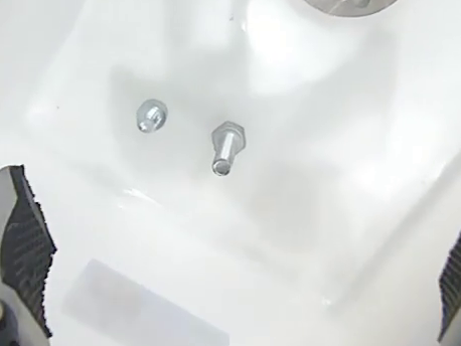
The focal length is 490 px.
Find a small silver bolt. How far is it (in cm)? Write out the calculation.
Position in the image: (227, 139)
Edge pixels: (229, 122), (229, 172)
Size in the image = 172 − 122 = 50 px
Physical size ≈ 2.3 cm
Depth = focal length × physical size / size in the image = 490 × 2.3 / 50 = 22.5 cm
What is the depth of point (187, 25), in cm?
20.2
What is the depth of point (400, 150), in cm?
22.4
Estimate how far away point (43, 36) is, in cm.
20.1
